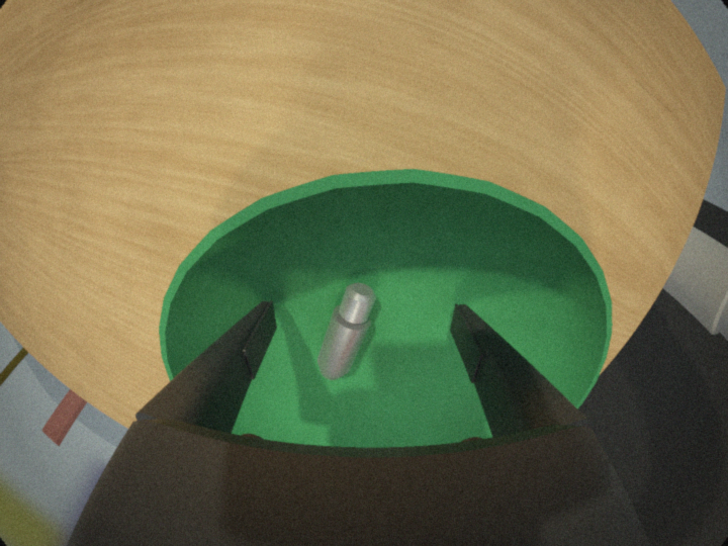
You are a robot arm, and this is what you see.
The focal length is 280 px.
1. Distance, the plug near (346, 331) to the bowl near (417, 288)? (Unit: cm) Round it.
3
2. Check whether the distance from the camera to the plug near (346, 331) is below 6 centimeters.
No.
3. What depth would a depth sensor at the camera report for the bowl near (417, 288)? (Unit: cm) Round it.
12
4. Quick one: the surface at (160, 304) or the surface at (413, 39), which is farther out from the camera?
surface at (160, 304)
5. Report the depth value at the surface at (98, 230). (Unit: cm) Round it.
11
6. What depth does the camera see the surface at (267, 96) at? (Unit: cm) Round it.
8
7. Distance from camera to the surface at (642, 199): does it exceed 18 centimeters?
No.
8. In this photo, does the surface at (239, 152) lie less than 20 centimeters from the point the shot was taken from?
Yes.
